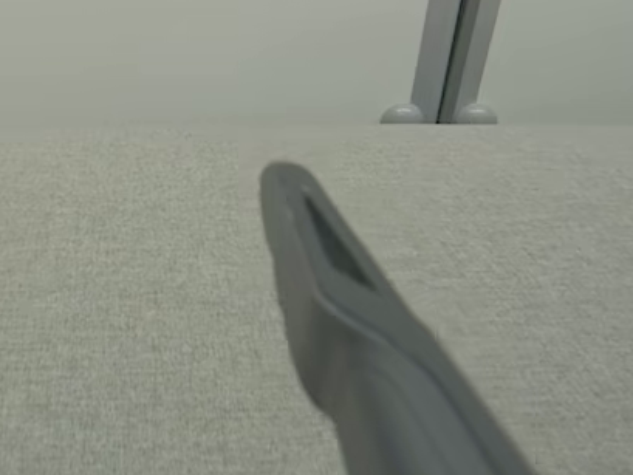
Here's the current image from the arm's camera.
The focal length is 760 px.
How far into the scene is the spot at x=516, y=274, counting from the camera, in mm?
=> About 323 mm.
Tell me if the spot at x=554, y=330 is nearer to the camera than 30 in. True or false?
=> True.
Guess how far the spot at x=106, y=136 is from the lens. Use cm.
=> Roughly 39.8 cm.
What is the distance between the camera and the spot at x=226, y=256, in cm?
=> Around 31.1 cm.
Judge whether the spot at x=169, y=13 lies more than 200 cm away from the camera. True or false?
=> False.
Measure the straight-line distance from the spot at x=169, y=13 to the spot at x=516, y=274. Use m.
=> About 0.436 m apart.
